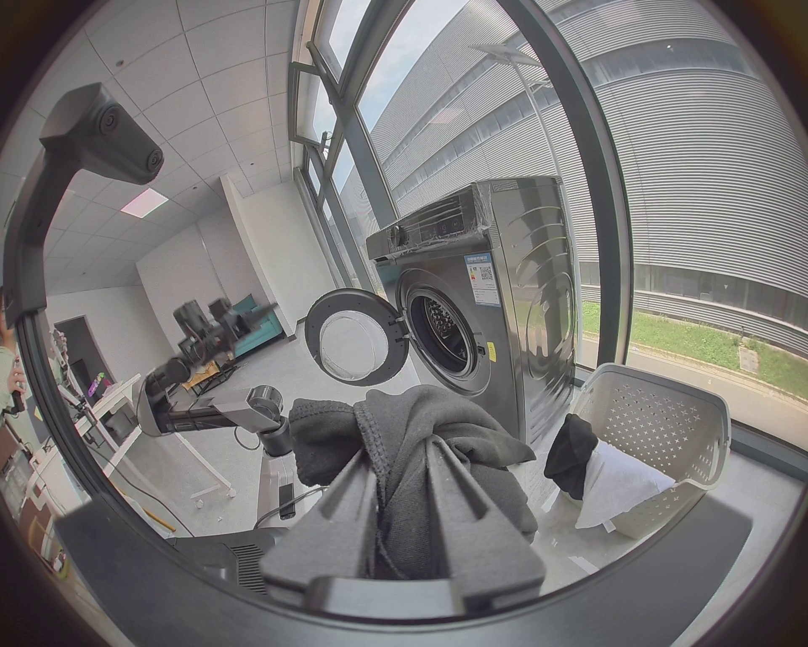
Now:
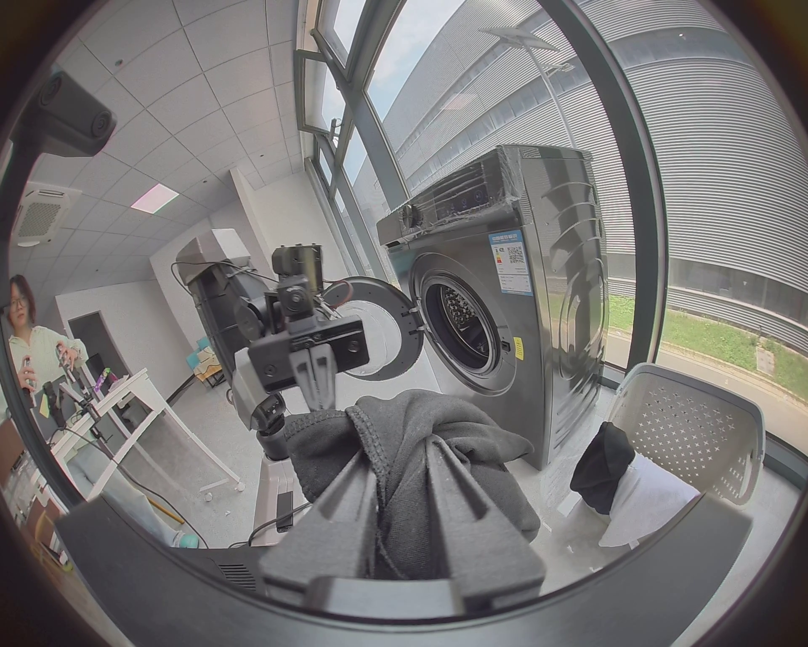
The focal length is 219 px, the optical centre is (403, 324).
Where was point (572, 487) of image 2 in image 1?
[546, 474]
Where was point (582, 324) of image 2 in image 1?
[552, 329]
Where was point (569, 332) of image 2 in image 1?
[536, 336]
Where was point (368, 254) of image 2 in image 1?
[354, 263]
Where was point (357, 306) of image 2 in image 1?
[347, 316]
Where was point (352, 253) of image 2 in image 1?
[337, 261]
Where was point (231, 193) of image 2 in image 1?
[220, 200]
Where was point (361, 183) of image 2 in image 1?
[348, 192]
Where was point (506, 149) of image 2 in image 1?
[479, 185]
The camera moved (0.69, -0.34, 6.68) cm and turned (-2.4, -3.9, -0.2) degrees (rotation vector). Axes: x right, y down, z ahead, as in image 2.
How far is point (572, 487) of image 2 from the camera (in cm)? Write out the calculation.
Match in image 1: (546, 474)
Lens distortion: too large to triangulate
Depth by eye ≈ 31.7 cm
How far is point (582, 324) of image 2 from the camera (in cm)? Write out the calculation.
Match in image 1: (552, 329)
Lens distortion: too large to triangulate
Depth by eye ≈ 42.0 cm
